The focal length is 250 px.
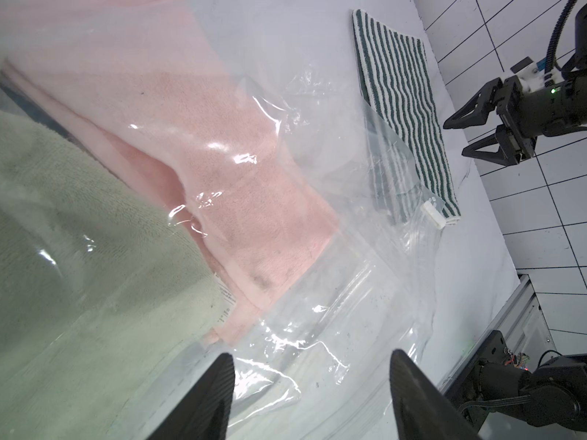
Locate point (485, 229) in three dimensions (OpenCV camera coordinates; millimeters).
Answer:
(402, 19, 506)

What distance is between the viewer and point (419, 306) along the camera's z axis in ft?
1.20

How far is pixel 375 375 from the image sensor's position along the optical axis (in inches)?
11.96

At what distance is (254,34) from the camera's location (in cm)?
31.6

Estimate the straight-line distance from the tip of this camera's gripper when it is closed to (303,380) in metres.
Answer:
0.20

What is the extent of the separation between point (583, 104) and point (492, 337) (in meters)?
0.36

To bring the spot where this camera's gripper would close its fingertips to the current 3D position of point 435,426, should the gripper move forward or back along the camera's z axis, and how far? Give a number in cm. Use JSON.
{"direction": "back", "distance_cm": 3.5}

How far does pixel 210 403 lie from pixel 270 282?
0.609 ft

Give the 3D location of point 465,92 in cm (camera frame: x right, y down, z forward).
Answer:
(39.4, -27.3, 55.4)

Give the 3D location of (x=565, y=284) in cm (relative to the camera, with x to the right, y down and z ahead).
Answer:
(56.6, 12.7, 49.7)

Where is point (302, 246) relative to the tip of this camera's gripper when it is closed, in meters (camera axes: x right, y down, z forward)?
(0.008, -0.022, 0.190)

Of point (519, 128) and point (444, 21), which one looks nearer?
point (519, 128)

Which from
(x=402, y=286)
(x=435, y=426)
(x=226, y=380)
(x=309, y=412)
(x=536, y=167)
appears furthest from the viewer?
(x=536, y=167)

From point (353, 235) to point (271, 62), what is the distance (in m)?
0.24

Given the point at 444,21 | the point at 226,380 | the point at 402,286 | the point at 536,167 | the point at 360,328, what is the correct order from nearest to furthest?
the point at 226,380 < the point at 360,328 < the point at 402,286 < the point at 536,167 < the point at 444,21

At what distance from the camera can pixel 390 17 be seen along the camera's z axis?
0.49 meters

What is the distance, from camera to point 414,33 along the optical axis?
0.53 m

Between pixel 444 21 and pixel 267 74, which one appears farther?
pixel 444 21

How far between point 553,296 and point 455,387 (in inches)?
14.49

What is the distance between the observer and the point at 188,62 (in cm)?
25.5

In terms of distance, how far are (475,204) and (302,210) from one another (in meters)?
0.42

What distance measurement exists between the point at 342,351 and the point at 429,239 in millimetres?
240

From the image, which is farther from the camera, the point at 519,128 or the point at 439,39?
the point at 439,39

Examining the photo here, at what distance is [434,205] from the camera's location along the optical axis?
0.44 m

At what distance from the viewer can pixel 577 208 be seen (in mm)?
456

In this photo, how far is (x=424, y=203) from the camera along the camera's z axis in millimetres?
423

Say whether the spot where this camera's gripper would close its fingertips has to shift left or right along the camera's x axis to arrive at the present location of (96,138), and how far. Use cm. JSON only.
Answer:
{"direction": "left", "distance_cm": 14.7}
